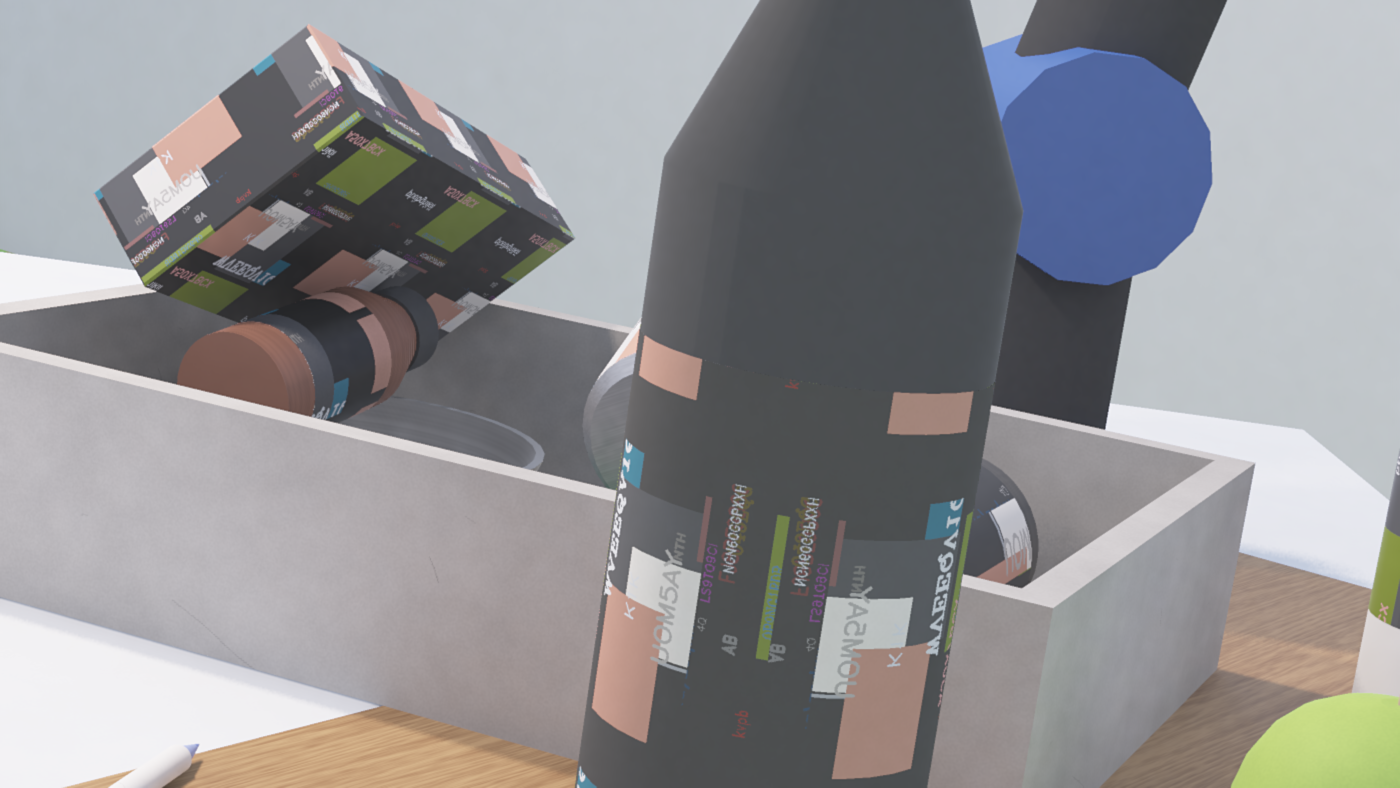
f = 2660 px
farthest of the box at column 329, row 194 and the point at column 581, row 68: The point at column 581, row 68.
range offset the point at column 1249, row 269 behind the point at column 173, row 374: 2.433 metres.
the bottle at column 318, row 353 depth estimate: 0.854 metres.
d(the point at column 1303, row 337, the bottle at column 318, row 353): 2.645 metres.
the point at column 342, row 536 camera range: 0.763 metres.
